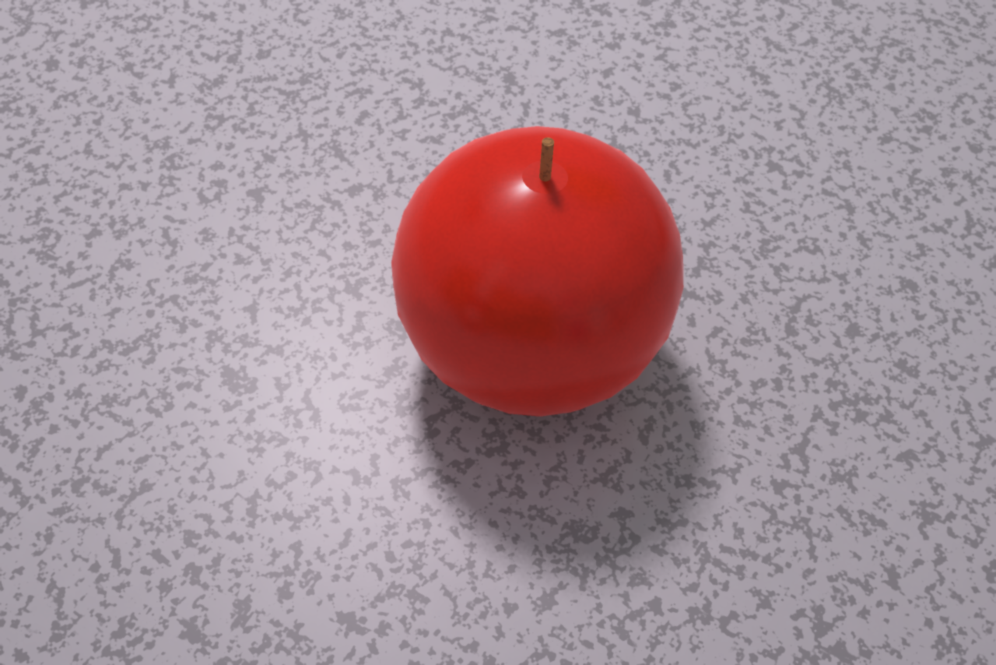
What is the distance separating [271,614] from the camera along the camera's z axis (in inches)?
9.29

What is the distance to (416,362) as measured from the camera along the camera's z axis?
0.276 meters

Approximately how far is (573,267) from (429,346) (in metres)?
0.039

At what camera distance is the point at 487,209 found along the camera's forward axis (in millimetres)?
226

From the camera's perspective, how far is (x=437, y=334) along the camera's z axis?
0.234m

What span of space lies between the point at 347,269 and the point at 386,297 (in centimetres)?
1.5

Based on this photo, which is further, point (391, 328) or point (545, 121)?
point (545, 121)

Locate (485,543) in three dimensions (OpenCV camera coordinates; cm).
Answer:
(-0.3, 4.8, 24.7)

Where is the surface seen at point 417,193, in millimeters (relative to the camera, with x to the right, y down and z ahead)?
(-18, -31, 245)

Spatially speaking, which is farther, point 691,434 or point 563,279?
point 691,434

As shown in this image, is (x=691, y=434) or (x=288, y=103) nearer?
(x=691, y=434)

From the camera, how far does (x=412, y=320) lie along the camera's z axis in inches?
9.41

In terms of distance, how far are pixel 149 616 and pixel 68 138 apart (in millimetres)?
155

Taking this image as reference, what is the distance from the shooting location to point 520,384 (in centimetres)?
23.3

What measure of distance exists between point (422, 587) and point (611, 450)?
0.186ft

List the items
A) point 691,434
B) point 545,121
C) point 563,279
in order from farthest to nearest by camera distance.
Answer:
point 545,121, point 691,434, point 563,279

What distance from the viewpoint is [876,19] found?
1.192ft

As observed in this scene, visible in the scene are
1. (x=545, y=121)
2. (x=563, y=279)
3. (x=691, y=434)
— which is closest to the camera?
(x=563, y=279)

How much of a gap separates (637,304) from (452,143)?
0.377 ft

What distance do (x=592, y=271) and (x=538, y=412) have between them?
39 mm

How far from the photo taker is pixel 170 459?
258 mm

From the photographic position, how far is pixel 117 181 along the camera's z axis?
1.020 feet

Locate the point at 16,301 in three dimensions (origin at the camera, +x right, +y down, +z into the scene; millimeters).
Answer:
(-126, -8, 285)
